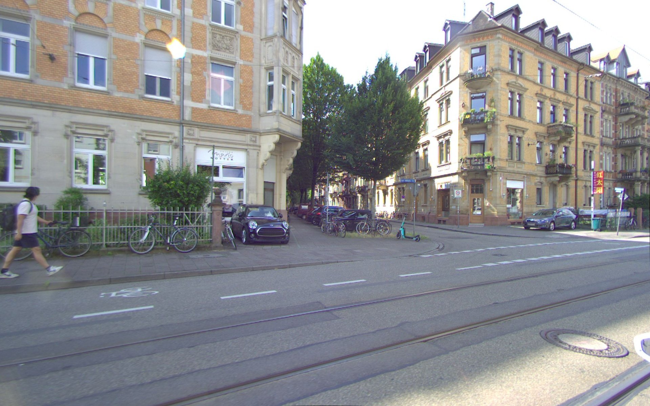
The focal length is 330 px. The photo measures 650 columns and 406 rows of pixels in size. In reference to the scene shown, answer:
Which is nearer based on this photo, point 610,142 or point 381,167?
point 381,167

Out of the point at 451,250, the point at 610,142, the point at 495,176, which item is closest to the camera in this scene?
the point at 451,250

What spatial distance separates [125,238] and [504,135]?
2862cm

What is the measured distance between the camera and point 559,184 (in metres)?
33.3

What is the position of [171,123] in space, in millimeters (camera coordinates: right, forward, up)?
(-7121, 15251, 3592)

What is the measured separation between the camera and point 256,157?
17.2m

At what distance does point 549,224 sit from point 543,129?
12510 mm

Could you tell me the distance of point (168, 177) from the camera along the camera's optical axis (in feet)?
38.6

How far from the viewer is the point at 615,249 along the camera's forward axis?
11.7m

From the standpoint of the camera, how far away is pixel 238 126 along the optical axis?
54.4 ft

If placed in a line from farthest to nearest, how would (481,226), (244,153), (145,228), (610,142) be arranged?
(610,142), (481,226), (244,153), (145,228)

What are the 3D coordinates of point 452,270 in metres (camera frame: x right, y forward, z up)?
(2.93, 7.79, -1.47)

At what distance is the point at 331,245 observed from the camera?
12193 millimetres

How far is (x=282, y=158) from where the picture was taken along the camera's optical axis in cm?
1925

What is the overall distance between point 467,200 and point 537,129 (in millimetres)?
10045

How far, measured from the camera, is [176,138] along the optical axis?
50.4 ft

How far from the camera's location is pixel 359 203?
63147 mm

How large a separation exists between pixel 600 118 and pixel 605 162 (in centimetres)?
489

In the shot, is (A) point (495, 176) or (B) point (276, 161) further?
(A) point (495, 176)

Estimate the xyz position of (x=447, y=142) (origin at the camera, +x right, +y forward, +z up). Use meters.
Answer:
(10.74, 29.86, 5.37)

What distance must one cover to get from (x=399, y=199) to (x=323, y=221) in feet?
81.7

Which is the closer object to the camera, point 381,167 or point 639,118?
point 381,167

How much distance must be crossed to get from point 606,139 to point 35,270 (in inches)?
1955
